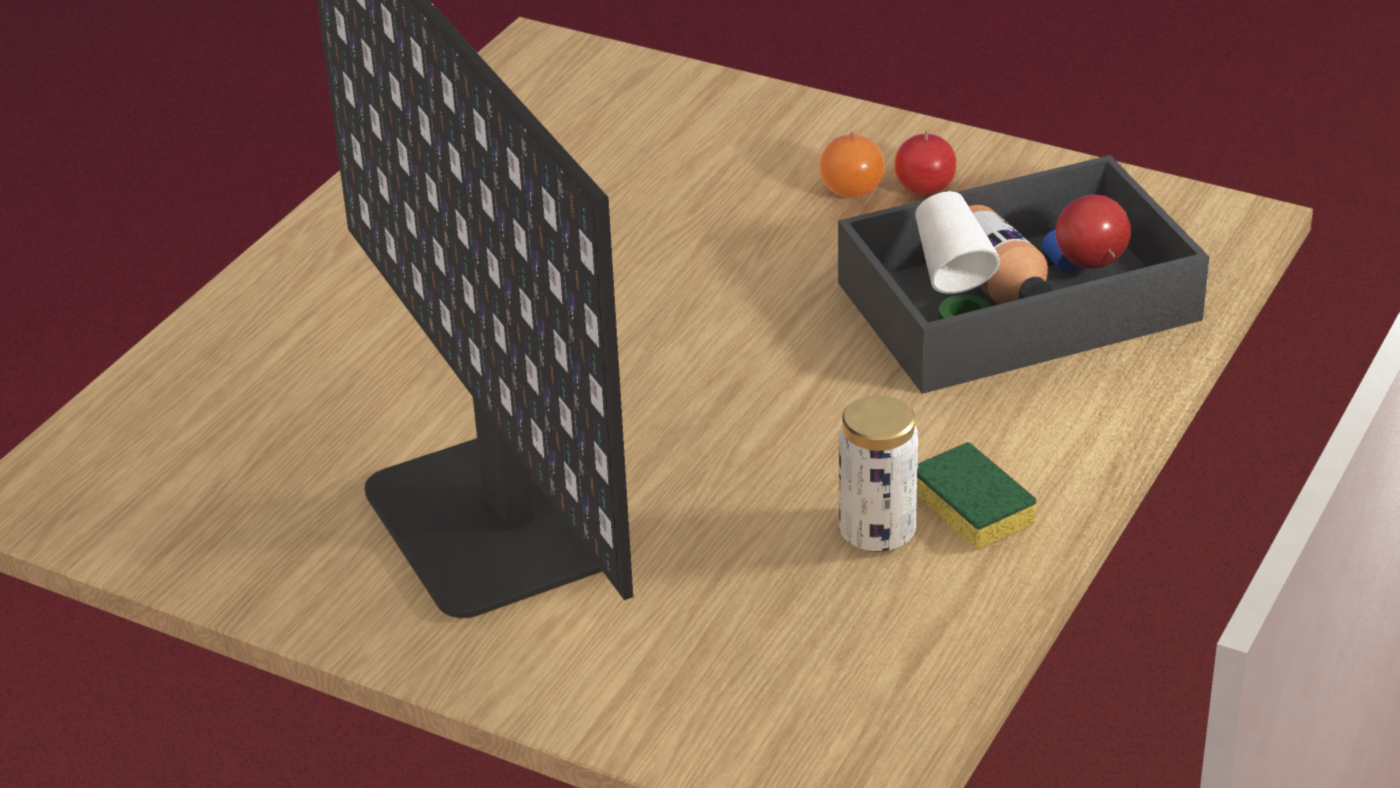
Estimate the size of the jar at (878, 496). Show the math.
Actual span ≈ 13.9 cm
Endpoints: (878, 395), (878, 551)
Apparent span = 551 − 395 = 156 px
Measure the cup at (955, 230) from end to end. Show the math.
Actual span ≈ 9.7 cm
Endpoints: (946, 192), (970, 288)
Apparent span = √((970 − 946)² + (288 − 192)²) = 99 px
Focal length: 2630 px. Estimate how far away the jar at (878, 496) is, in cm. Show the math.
Depth = focal length × actual span ÷ apparent span = 2630 × 13.9 ÷ 156 = 234.3 cm
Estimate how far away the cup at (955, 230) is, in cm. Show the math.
Depth = focal length × actual span ÷ apparent span = 2630 × 9.7 ÷ 99 = 257.7 cm
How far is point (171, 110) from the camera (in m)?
4.362
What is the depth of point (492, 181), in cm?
202.5
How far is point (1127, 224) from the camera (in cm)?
255.9
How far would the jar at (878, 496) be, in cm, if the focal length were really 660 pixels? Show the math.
Depth = focal length × actual span ÷ apparent span = 660 × 13.9 ÷ 156 = 58.8 cm
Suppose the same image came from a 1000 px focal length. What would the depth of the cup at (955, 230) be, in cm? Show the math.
Depth = focal length × actual span ÷ apparent span = 1000 × 9.7 ÷ 99 = 98.0 cm
